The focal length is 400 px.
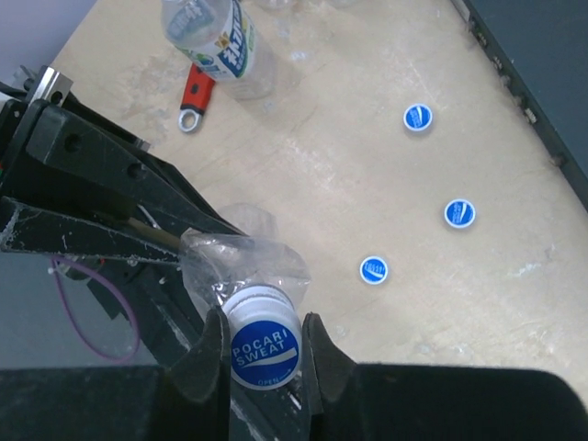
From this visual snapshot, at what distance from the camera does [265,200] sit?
484 mm

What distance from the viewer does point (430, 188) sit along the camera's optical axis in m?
0.431

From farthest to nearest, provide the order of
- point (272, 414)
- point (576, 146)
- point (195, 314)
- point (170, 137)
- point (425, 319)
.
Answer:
point (170, 137)
point (195, 314)
point (272, 414)
point (425, 319)
point (576, 146)

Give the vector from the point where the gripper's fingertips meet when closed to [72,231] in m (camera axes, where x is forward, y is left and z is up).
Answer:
(0.028, 0.090, 0.033)

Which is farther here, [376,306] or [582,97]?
[376,306]

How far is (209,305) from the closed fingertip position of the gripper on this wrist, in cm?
4.2

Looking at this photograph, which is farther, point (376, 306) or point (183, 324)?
point (183, 324)

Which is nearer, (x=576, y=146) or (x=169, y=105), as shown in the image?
(x=576, y=146)

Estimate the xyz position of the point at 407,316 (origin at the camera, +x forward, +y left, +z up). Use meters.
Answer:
(0.426, -0.119, -0.102)

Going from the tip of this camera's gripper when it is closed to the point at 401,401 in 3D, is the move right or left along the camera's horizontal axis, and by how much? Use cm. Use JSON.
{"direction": "right", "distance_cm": 1.8}

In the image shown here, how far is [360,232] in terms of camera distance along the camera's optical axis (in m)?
0.448

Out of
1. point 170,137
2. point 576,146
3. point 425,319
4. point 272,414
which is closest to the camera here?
point 576,146

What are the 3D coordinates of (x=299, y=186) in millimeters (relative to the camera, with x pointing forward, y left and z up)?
(474, -5, 41)

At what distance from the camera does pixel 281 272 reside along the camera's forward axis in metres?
0.183

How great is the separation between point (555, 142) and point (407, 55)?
0.177 m

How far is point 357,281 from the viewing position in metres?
0.444

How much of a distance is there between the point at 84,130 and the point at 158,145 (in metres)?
0.396

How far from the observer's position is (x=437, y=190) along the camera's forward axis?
0.428 meters

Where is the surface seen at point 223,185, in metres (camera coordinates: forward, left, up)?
(0.502, 0.090, 0.045)

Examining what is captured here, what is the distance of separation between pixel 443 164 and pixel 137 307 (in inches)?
16.22

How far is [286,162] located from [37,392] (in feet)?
1.503

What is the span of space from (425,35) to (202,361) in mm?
459

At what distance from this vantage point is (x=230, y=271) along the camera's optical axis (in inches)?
6.87

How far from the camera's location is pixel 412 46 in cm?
44.9

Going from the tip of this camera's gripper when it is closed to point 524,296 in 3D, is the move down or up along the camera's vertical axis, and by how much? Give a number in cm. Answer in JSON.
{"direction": "down", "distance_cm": 3.6}

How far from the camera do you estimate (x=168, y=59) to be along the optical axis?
1.785 feet

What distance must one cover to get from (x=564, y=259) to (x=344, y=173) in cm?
23.2
